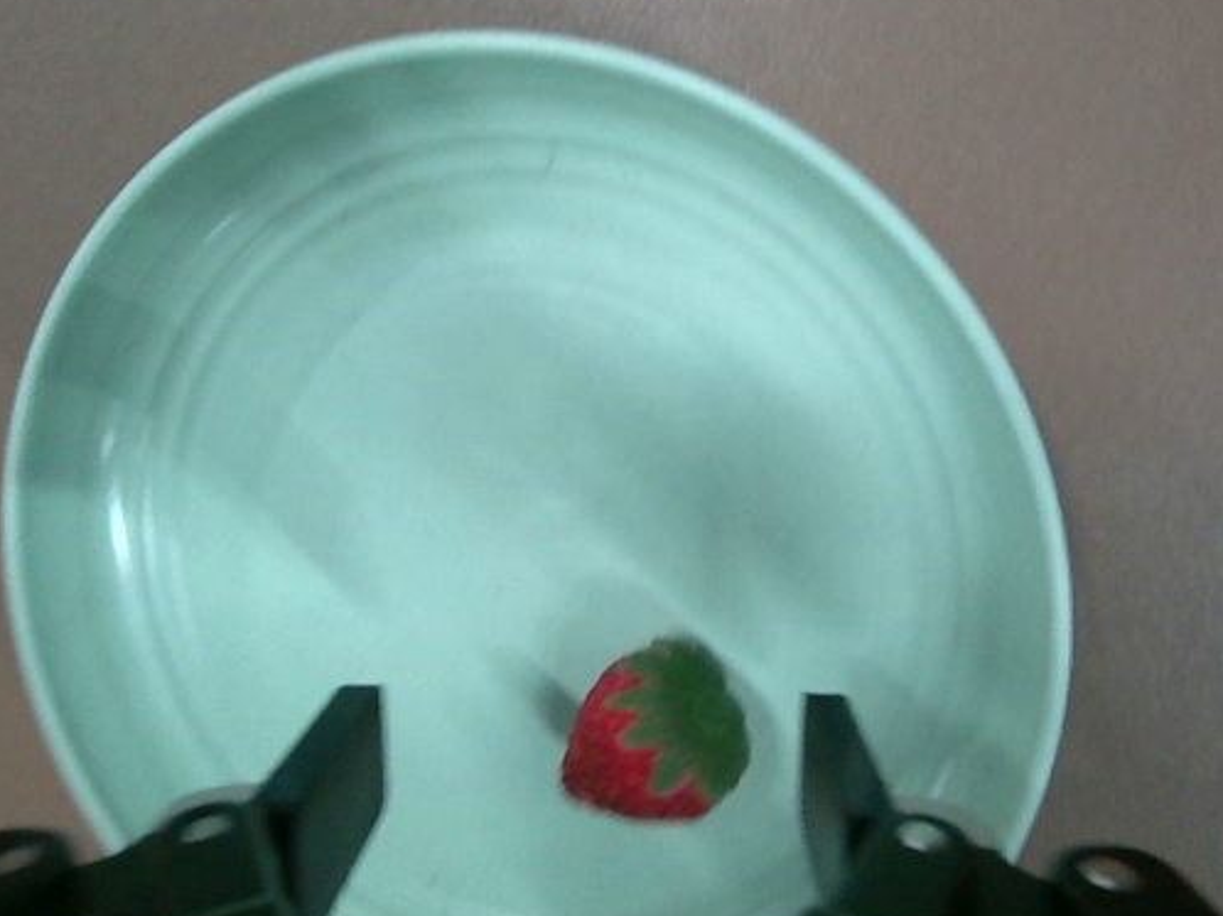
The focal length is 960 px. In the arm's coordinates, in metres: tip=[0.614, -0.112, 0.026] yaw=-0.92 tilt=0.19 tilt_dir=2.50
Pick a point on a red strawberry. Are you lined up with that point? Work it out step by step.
Red strawberry: at (656, 745)
Going straight down, the gripper lands at: (598, 751)
Error right in the image ≈ 0.011 m
Error up in the image ≈ 0.002 m
Image right, in the arm's axes = (cos(yaw), sin(yaw)) = (cos(-0.92), sin(-0.92)) = (0.606, -0.796)
Image up, in the arm's axes = (-sin(yaw), cos(yaw)) = (0.796, 0.606)
Move = error right × image right + error up × image up = 0.011 × (0.606, -0.796) + 0.002 × (0.796, 0.606) = (0.008, -0.008) m
Goal = tip + move = (0.614, -0.112) + (0.008, -0.008) = (0.622, -0.120) m
Distance to move = √(0.008² + (-0.008)²) = 0.011 m
Lined up (within 0.02 m)? 0.011 < 0.02, so yes
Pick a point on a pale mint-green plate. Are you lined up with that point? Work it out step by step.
Pale mint-green plate: at (492, 359)
Going straight down, the gripper lands at: (598, 751)
Error right in the image ≈ -0.024 m
Error up in the image ≈ 0.068 m
Image right, in the arm's axes = (cos(yaw), sin(yaw)) = (cos(-0.92), sin(-0.92)) = (0.606, -0.796)
Image up, in the arm's axes = (-sin(yaw), cos(yaw)) = (0.796, 0.606)
Move = error right × image right + error up × image up = -0.024 × (0.606, -0.796) + 0.068 × (0.796, 0.606) = (0.040, 0.060) m
Goal = tip + move = (0.614, -0.112) + (0.040, 0.060) = (0.654, -0.052) m
Distance to move = √(0.040² + 0.060²) = 0.072 m
Lined up (within 0.02 m)? 0.072 ≥ 0.02, so no
